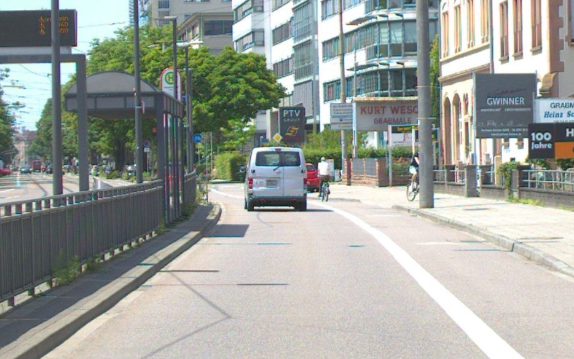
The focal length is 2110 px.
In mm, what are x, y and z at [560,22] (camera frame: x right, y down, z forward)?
(9478, -5409, 72686)

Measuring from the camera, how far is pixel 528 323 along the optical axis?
1959 centimetres

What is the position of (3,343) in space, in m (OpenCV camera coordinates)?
(-2.15, 1.24, 16.10)

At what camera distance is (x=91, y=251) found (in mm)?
24448

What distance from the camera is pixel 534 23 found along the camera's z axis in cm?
7827

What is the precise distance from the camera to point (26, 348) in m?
15.7

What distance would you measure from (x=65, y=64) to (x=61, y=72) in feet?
0.41

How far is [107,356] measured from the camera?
15.9 metres

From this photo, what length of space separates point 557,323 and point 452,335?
64.1 inches

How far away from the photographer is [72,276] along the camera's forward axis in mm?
22343

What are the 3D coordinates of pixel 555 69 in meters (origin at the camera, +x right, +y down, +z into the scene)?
(9.49, -3.84, 74.21)

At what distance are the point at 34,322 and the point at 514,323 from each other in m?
4.49

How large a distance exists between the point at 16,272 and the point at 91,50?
859 cm

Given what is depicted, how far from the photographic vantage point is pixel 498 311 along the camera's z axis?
21453 millimetres

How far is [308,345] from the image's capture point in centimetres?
1714

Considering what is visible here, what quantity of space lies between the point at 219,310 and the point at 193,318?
1.19 metres

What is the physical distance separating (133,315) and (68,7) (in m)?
4.96

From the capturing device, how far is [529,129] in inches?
2826
